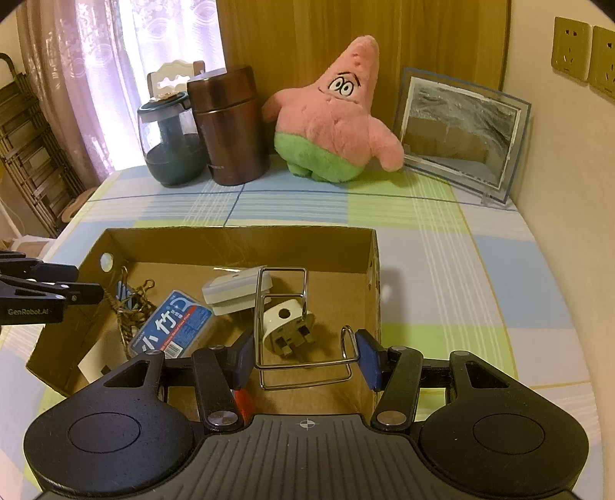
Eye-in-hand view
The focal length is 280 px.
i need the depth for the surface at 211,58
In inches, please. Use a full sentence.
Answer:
In this image, the depth of the surface at 211,58 is roughly 41.4 in.
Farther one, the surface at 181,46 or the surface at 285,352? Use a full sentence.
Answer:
Between the surface at 181,46 and the surface at 285,352, the greater distance from the camera belongs to the surface at 181,46.
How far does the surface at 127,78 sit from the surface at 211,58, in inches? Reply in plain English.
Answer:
Straight-line distance, the surface at 211,58 to the surface at 127,78: 20.2 in.
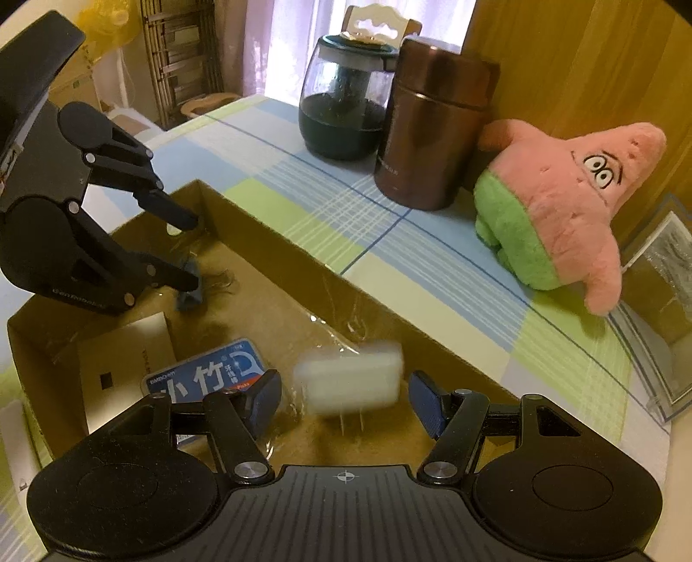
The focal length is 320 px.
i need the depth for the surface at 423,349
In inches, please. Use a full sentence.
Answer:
In this image, the depth of the surface at 423,349 is roughly 8.0 in.
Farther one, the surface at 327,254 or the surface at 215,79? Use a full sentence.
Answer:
Between the surface at 327,254 and the surface at 215,79, the greater distance from the camera belongs to the surface at 215,79.
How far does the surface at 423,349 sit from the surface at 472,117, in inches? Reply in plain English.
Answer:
Straight-line distance, the surface at 472,117 to the surface at 423,349: 9.8 in.
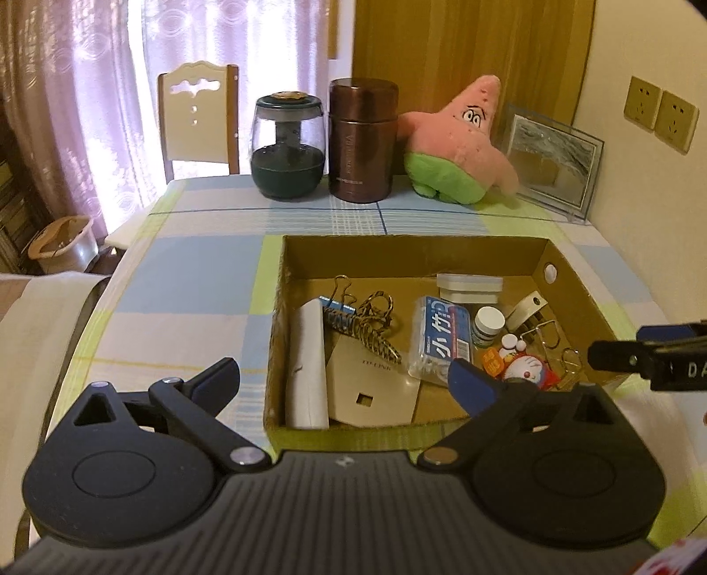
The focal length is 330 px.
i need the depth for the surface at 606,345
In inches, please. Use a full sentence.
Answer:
In this image, the depth of the surface at 606,345 is roughly 6.3 in.
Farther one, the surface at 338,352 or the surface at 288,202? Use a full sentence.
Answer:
Between the surface at 338,352 and the surface at 288,202, the greater distance from the camera belongs to the surface at 288,202.
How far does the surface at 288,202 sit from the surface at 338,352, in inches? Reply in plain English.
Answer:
Straight-line distance, the surface at 338,352 to the surface at 288,202: 12.0 in.
